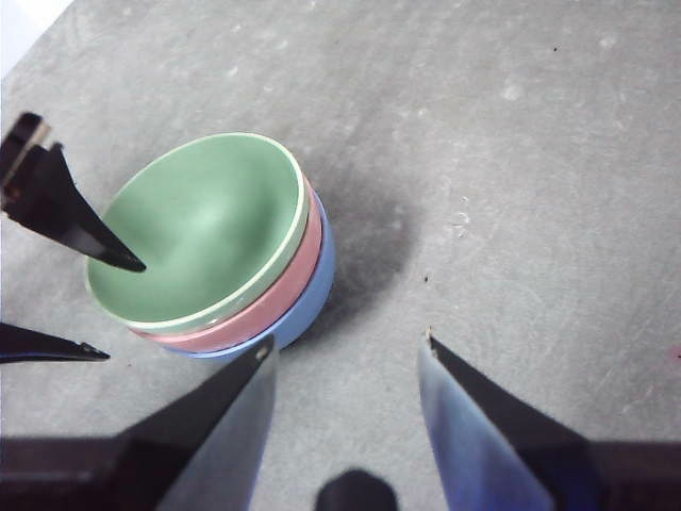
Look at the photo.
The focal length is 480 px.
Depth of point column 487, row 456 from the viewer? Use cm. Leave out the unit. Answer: 8.5
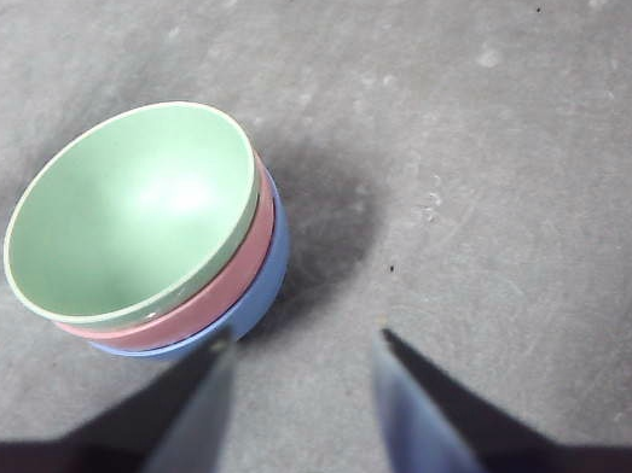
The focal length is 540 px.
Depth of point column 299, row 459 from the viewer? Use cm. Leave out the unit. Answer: 31.4
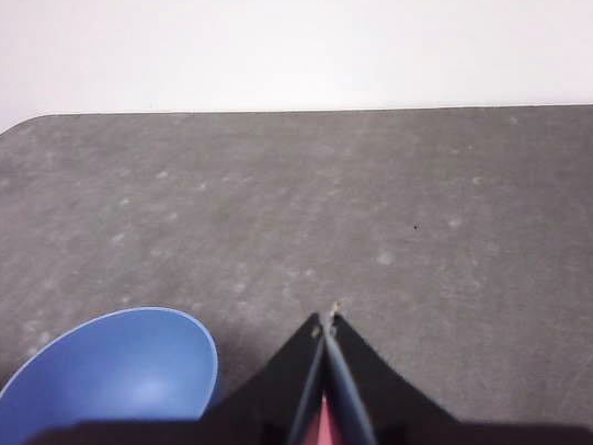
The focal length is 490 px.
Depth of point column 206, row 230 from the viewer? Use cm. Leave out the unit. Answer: 57.9
